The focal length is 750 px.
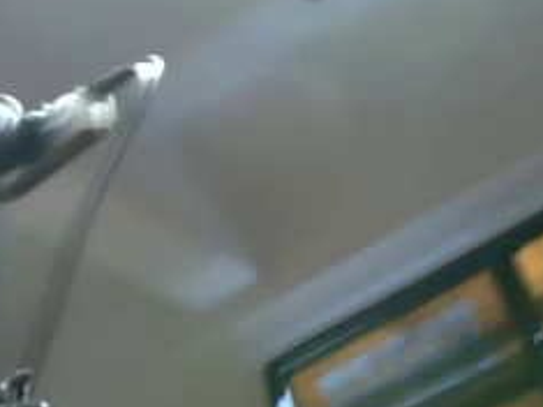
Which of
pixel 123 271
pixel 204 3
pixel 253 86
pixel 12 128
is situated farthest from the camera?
pixel 123 271

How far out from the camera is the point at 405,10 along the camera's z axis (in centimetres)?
244.6

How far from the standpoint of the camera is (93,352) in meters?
3.638

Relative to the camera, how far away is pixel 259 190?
9.901 ft

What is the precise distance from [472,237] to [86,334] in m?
1.758

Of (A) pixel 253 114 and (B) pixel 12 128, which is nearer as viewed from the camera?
(B) pixel 12 128

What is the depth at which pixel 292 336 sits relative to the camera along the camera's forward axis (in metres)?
3.650

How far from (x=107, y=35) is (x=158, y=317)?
147.2 cm

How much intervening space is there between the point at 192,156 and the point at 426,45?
96.0 centimetres

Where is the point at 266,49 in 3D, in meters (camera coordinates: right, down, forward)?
(-0.009, -0.521, 2.540)

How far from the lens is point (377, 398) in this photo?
334.9cm

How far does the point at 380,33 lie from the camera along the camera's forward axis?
2.507m

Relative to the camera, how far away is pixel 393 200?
306.8 cm

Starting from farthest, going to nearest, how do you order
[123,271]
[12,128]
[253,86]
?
[123,271] → [253,86] → [12,128]

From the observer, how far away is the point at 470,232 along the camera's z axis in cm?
321.5

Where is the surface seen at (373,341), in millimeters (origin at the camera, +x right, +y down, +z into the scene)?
(476, 627, 3471)

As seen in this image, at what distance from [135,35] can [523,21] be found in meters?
1.307

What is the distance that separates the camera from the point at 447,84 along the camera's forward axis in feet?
8.751

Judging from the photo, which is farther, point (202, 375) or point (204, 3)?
point (202, 375)

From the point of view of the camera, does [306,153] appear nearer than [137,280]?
Yes

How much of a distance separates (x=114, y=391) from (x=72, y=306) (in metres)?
0.631

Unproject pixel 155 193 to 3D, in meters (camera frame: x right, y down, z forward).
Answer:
(-0.424, -0.046, 2.978)

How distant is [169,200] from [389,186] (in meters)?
0.861
